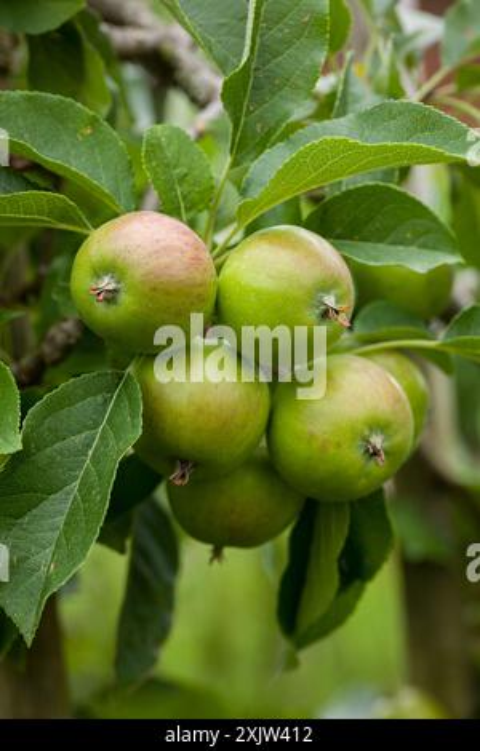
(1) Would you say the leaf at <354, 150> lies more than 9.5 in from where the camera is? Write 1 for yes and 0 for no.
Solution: 1
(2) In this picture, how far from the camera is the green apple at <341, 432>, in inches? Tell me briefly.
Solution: Its depth is about 23.5 in.
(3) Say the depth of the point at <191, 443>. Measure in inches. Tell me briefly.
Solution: Roughly 22.6 in.
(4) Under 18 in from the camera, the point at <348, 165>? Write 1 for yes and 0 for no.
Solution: 0
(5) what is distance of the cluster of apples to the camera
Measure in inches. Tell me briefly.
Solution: 22.9 in, roughly.
